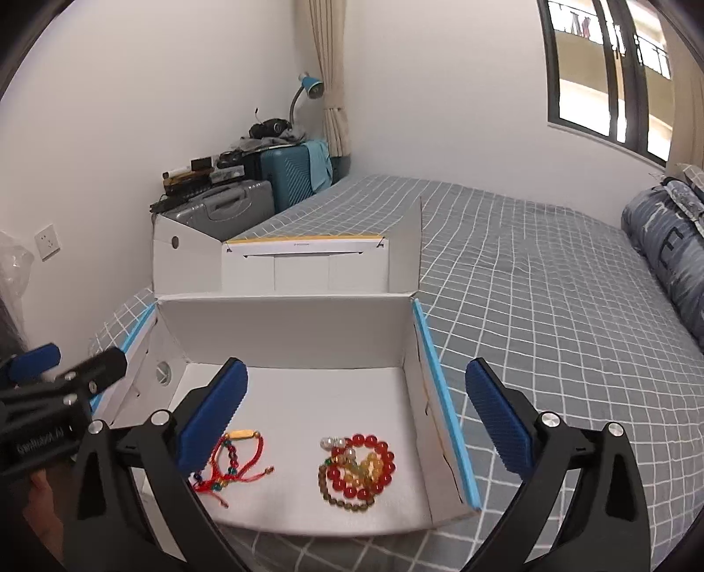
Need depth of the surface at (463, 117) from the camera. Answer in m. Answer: approximately 0.971 metres
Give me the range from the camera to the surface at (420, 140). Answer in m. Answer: approximately 1.111 metres
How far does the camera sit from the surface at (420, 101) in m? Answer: approximately 1.012 metres
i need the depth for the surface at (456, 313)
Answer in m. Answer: approximately 0.465 metres
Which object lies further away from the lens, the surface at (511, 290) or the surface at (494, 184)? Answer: the surface at (494, 184)
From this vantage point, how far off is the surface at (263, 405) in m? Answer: approximately 0.301 metres
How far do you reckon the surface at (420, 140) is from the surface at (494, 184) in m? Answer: approximately 0.395 metres
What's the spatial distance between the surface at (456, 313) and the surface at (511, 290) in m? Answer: approximately 0.187 metres
